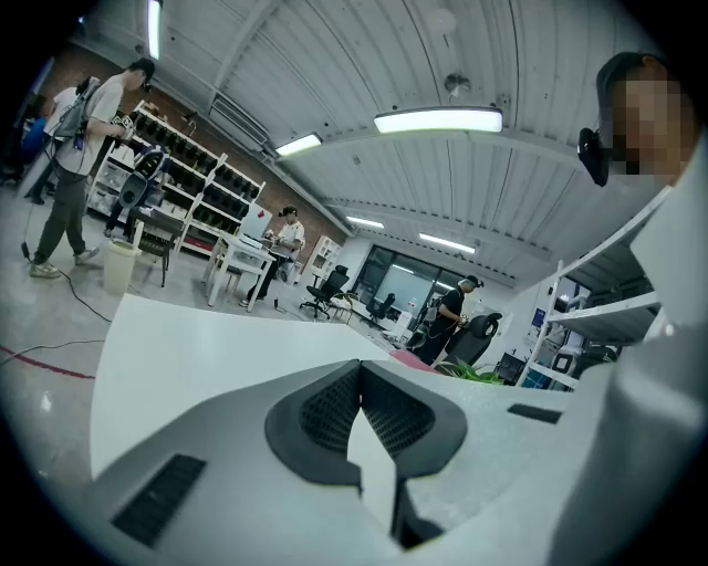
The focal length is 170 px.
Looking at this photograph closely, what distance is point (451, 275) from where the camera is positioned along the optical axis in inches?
158.73

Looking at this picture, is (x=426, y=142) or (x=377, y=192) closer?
(x=426, y=142)

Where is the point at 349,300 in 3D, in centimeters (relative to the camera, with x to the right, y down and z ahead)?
(-17.7, 43.3, 343.8)

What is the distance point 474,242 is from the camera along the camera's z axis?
9.989 feet

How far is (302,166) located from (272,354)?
422.5cm

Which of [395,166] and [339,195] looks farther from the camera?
[339,195]

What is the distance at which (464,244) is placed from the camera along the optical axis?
9.160 feet

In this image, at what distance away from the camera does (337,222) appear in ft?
16.009

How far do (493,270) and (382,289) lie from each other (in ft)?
10.055

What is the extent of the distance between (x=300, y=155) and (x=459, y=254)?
14.088 feet

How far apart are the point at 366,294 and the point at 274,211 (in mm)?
3338

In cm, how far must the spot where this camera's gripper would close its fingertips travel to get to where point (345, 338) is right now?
53.9

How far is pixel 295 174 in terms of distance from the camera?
3775 mm

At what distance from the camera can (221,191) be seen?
2.374 meters

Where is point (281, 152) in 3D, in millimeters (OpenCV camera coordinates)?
(-1367, -2297, 2421)

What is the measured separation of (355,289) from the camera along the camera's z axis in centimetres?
498.0

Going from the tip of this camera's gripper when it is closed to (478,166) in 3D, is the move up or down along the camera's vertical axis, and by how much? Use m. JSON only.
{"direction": "up", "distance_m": 1.393}

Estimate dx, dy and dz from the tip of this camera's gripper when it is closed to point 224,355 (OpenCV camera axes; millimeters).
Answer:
(-237, 78, 117)

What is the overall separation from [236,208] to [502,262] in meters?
5.725

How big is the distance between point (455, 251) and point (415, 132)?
10.603 feet

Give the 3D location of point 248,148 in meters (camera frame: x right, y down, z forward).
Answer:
(-2.369, -2.844, 2.681)

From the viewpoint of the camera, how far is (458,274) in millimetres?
3967

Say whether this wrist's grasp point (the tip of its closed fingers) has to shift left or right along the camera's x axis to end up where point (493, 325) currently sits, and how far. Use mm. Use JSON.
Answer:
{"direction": "right", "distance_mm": 799}

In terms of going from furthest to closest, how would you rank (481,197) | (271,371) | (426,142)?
(481,197) → (426,142) → (271,371)

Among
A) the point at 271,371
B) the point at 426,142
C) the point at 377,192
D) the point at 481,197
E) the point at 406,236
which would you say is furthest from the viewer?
the point at 406,236

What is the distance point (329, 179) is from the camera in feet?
11.461

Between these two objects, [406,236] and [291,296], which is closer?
[291,296]
